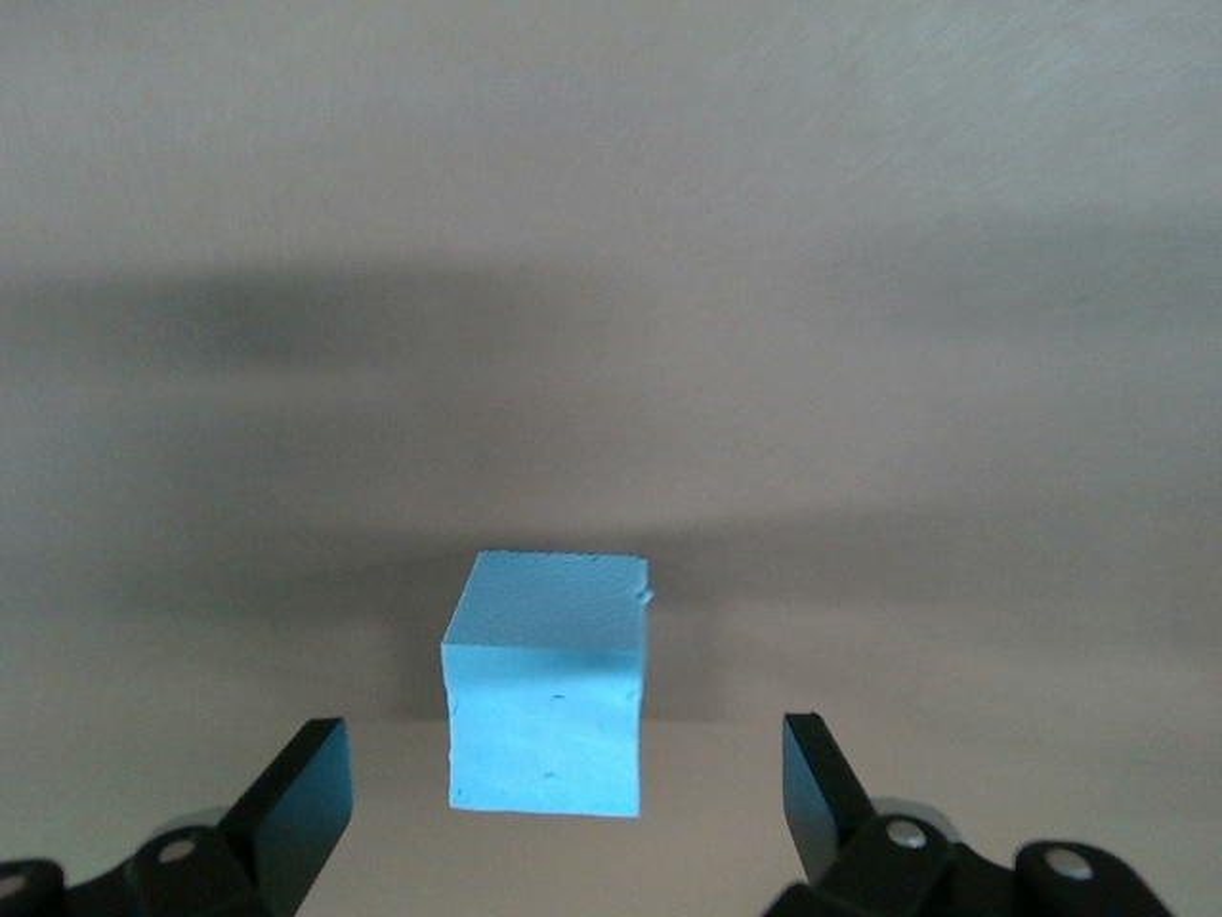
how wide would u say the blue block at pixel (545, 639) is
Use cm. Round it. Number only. 6
